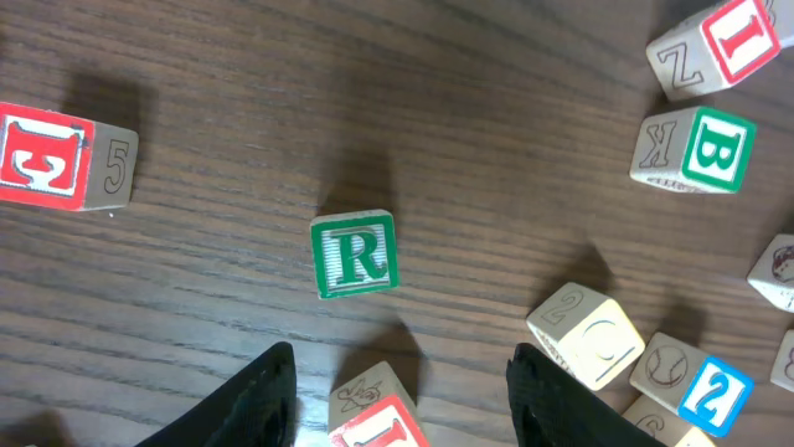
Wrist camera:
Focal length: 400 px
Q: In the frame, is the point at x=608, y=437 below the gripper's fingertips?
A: Yes.
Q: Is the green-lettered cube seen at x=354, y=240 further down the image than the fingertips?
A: No.
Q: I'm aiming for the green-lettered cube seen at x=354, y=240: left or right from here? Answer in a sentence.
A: Relative to my fingers, the green-lettered cube seen at x=354, y=240 is on my left.
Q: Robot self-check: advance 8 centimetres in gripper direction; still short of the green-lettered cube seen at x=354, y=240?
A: No
